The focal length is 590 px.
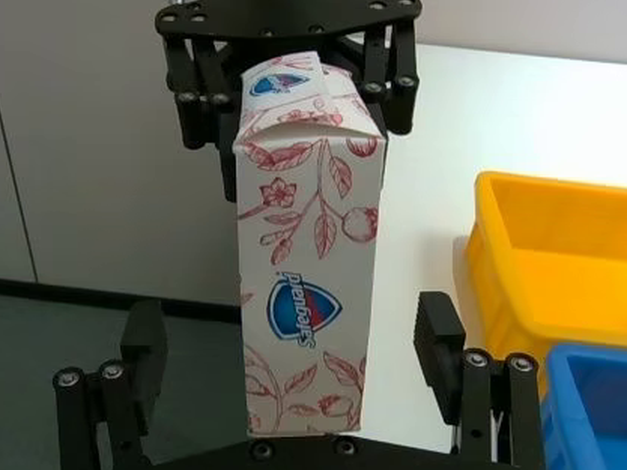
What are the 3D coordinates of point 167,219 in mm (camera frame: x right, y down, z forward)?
(-290, -30, 1159)

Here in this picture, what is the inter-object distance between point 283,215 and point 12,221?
1.20 m

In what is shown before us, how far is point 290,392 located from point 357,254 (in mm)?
48

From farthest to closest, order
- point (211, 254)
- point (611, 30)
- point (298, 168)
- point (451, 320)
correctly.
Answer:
point (211, 254) → point (611, 30) → point (451, 320) → point (298, 168)

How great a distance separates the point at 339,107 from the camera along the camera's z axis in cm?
14.8

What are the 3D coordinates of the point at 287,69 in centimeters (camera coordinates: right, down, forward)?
(-0.7, -4.7, 17.0)

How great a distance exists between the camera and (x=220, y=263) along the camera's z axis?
122.6 cm

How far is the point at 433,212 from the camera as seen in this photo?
55.5cm

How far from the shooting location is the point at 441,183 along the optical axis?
595 mm

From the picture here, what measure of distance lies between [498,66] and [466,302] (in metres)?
0.51

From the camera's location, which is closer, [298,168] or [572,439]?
[298,168]

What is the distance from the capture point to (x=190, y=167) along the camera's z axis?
3.542 ft

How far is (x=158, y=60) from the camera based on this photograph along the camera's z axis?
95.3 centimetres

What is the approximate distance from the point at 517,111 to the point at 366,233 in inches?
25.62

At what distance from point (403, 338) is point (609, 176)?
34.1cm

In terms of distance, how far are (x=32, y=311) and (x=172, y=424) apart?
1.452ft

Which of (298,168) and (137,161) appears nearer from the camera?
(298,168)

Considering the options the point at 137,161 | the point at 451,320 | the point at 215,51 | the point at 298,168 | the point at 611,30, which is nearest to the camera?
the point at 298,168

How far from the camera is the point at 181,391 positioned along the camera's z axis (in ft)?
3.91

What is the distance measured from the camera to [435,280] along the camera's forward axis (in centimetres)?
47.8

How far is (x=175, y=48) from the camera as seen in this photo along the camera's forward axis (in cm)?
19.6

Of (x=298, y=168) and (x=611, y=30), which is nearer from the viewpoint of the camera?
(x=298, y=168)

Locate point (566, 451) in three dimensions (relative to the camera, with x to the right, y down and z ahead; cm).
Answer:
(12.6, 10.8, 30.1)
